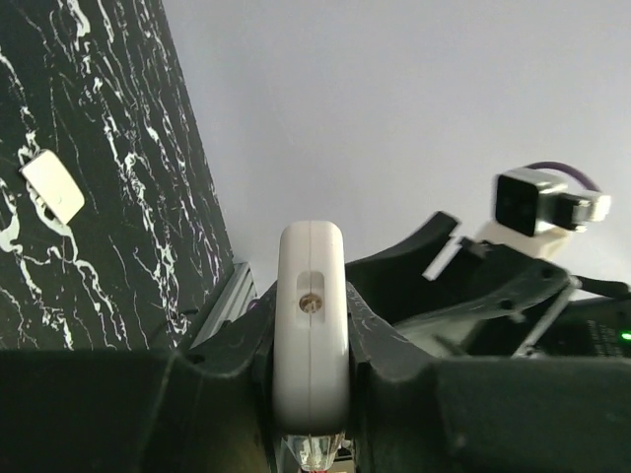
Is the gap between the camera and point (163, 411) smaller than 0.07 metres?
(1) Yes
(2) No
(1) Yes
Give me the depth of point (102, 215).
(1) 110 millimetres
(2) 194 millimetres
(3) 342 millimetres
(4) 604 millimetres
(3) 342 millimetres
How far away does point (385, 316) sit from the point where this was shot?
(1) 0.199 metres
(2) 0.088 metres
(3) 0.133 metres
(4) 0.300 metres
(4) 0.300 metres
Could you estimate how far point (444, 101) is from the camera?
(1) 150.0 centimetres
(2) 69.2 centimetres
(2) 69.2 centimetres
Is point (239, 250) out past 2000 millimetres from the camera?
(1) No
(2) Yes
(1) No
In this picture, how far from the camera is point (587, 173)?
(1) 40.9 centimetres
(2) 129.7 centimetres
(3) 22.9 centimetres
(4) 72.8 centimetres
(4) 72.8 centimetres
